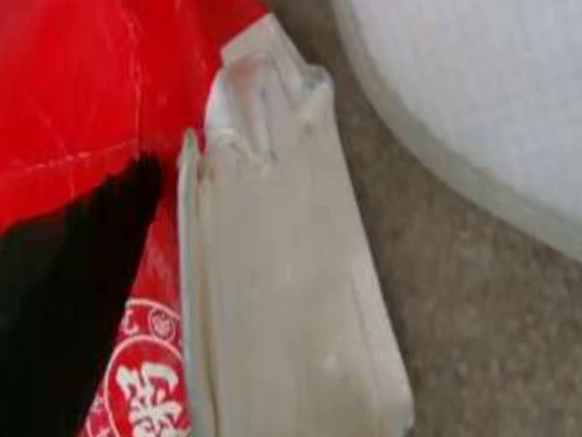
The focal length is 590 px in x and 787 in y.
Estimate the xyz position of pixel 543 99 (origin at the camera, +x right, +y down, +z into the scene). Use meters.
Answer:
(0.058, -0.021, 0.128)

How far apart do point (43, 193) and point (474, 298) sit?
0.107 m

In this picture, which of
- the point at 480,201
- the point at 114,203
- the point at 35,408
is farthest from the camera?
the point at 480,201

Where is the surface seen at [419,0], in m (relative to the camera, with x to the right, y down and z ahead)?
(0.029, -0.037, 0.130)

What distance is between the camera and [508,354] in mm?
151

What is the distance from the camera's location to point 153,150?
0.431ft

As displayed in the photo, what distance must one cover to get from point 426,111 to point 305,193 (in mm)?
33

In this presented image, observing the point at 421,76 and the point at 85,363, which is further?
the point at 421,76

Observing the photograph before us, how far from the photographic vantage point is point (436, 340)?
0.512ft

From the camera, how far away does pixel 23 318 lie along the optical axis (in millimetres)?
86

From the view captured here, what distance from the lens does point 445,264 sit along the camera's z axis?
5.99 inches

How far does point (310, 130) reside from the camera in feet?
0.456

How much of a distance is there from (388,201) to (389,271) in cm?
1.4

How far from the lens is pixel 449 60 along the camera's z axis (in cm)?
13.2

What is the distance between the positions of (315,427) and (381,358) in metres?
0.022

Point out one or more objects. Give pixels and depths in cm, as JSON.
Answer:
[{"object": "red packet", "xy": [76, 106], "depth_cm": 13.6}]

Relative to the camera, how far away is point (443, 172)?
5.70 inches

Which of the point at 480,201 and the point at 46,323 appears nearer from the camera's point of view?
the point at 46,323
